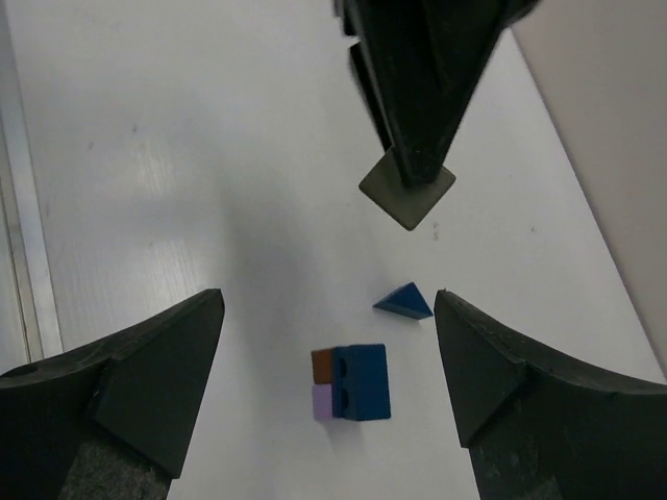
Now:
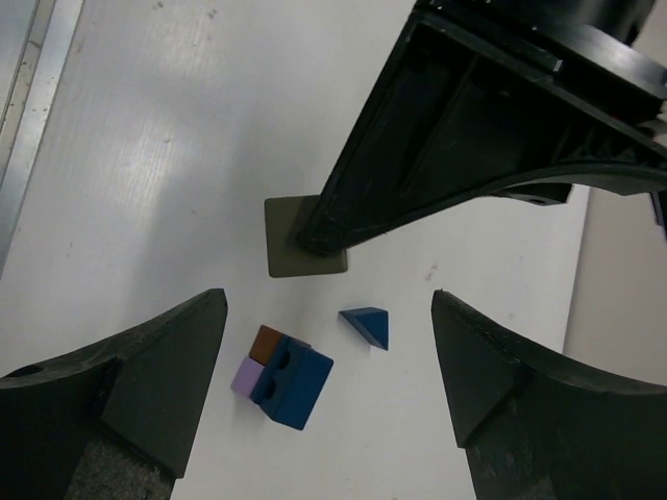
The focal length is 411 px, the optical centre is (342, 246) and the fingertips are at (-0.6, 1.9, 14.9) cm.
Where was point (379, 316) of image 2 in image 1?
[408, 289]
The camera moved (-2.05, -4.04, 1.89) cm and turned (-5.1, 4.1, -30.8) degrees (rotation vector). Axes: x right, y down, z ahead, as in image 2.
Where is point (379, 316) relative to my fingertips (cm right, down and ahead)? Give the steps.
Same point in image 1: (408, 289)
Lens distortion: small
Corrected for the turn = (408, 289) rotated by (5.1, -4.1, 30.8) degrees = (358, 273)
Shift in y = 273 − 316 = -43 px
Pixels from centre = 273 − 246 = 27 px
Depth = (focal length × move down − pixels from centre × move ahead) / shift = (411 × (-4.04) − 27 × 1.89) / (-43) = (-1660.44 − 51.03) / (-43) = -1711.47 / (-43) = 39.8 cm
Right of the camera = (x − centre x) × depth / focal length = (379 − 342) × 39.8 / 411 = 3.6 cm
Down from the camera = (y − centre y) × depth / focal length = (316 − 246) × 39.8 / 411 = 6.8 cm
From the fingertips = (right, down, depth) − fingertips = (3.6, 6.8, 39.8) − (-0.6, 1.9, 14.9) = (4.2, 4.9, 24.9) cm
Between the fingers? no
